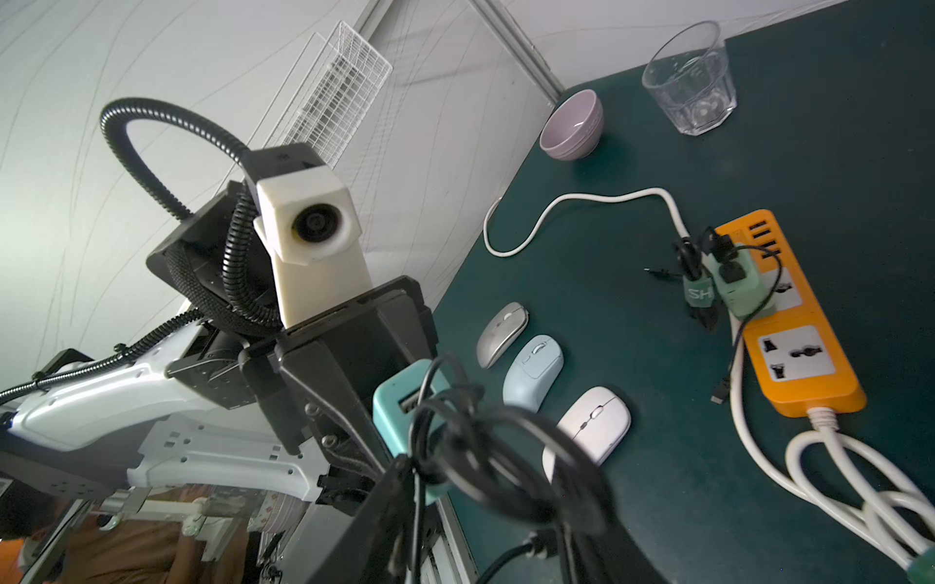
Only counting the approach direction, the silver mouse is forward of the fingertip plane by 364 millimetres.
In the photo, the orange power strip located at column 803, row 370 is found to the right of the gripper.
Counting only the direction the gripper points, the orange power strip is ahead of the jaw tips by 119 millimetres.
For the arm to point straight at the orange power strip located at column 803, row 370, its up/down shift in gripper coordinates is 64 millimetres down.
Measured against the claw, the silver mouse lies right.
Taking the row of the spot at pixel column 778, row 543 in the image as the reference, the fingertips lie above it.
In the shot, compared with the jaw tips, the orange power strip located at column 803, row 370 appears higher.
